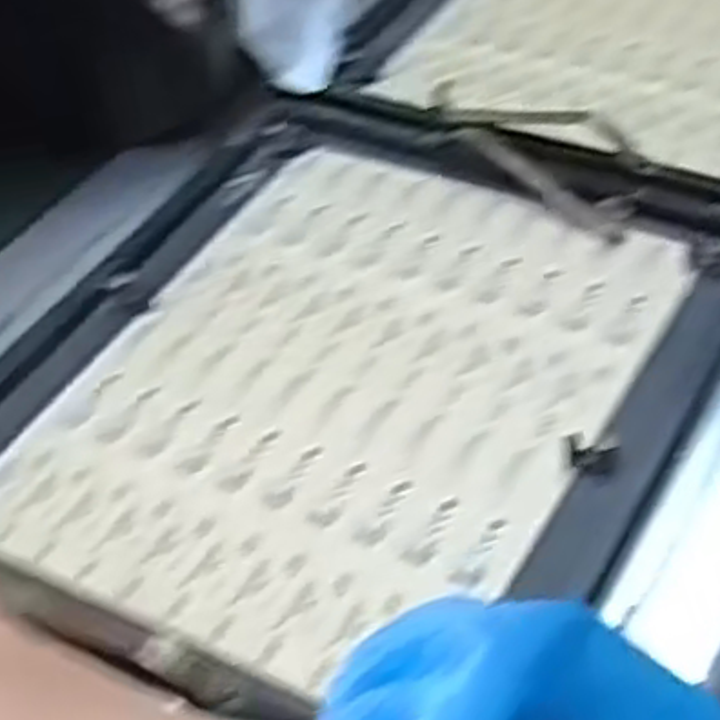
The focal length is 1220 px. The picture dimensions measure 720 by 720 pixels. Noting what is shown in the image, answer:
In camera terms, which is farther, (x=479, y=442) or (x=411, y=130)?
(x=411, y=130)

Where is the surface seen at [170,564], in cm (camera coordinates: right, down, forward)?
(-6.9, 7.5, 44.5)

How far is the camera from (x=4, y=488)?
1.578 feet

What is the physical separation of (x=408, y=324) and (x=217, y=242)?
10.9cm

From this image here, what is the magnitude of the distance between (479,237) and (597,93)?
0.392 feet

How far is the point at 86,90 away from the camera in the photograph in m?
0.59

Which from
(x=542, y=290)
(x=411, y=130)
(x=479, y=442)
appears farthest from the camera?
(x=411, y=130)

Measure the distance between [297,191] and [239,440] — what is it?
15.6 centimetres

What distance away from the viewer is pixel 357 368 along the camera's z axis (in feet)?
1.64

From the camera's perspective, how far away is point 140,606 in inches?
17.07

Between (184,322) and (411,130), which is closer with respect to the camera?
(184,322)

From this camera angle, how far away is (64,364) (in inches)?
20.62

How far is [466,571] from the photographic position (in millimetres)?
421

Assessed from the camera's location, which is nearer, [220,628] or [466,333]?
[220,628]

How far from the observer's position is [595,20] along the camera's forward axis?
0.66 meters

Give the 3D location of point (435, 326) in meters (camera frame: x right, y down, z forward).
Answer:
(0.032, -0.014, 0.512)

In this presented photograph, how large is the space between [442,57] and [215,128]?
0.13 meters

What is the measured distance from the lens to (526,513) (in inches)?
17.16

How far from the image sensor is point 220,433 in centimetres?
48.6

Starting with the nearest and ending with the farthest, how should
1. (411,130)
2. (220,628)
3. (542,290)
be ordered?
(220,628), (542,290), (411,130)

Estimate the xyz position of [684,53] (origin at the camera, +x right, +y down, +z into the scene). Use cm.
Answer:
(16.9, -15.9, 63.0)

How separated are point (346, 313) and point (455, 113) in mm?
135
